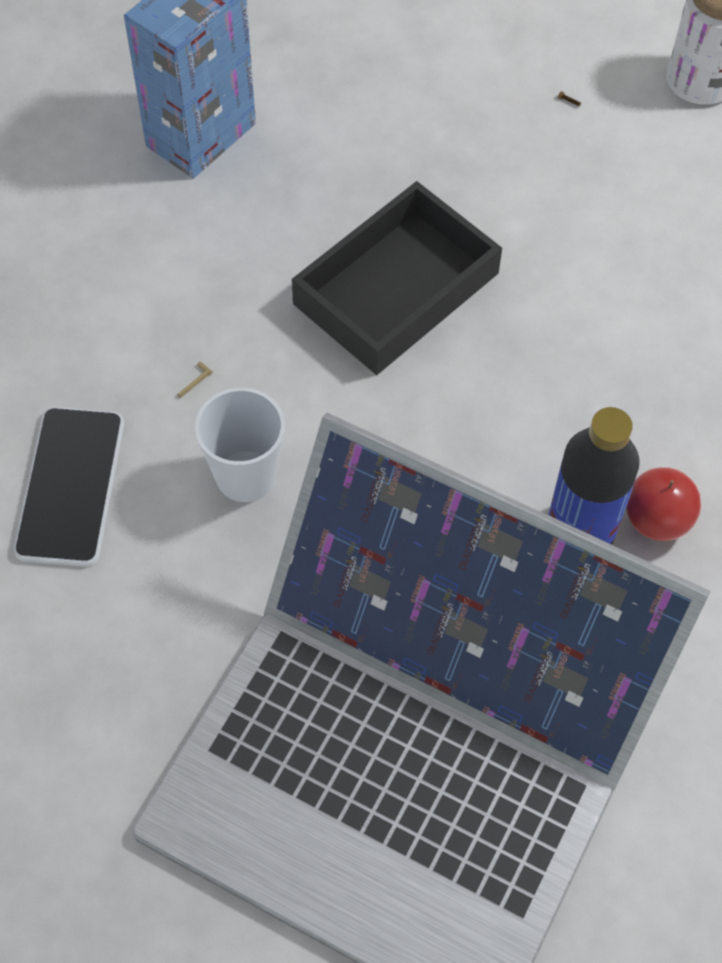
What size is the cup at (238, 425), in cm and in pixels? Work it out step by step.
Actual span ≈ 9.3 cm
Edges: (223, 390), (268, 491)
Span in pixels = sqrt((268 - 223)^2 + (491 - 390)^2) = 111 px
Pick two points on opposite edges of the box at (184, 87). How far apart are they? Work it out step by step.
Actual span ≈ 10.7 cm
Edges: (136, 91), (252, 83)
Span in pixels = sqrt((252 - 136)^2 + (91 - 83)^2) = 116 px
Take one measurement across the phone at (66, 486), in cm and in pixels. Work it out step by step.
Actual span ≈ 7.1 cm
Edges: (28, 479), (110, 494)
Span in pixels = sqrt((110 - 28)^2 + (494 - 479)^2) = 83 px
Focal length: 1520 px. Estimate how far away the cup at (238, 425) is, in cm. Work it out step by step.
Distance = focal length * actual span / span in pixels = 1520 * 9.3 / 111 = 127.4 cm
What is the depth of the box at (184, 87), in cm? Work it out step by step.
Distance = focal length * actual span / span in pixels = 1520 * 10.7 / 116 = 140.2 cm
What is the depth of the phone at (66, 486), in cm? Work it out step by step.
Distance = focal length * actual span / span in pixels = 1520 * 7.1 / 83 = 130.0 cm
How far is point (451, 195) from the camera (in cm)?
142.4
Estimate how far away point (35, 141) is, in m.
1.450
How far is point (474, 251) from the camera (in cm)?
137.5
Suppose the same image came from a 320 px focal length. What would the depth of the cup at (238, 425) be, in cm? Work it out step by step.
Distance = focal length * actual span / span in pixels = 320 * 9.3 / 111 = 26.8 cm
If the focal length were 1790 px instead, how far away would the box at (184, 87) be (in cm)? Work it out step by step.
Distance = focal length * actual span / span in pixels = 1790 * 10.7 / 116 = 165.1 cm
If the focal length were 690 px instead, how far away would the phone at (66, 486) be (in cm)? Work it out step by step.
Distance = focal length * actual span / span in pixels = 690 * 7.1 / 83 = 59.0 cm
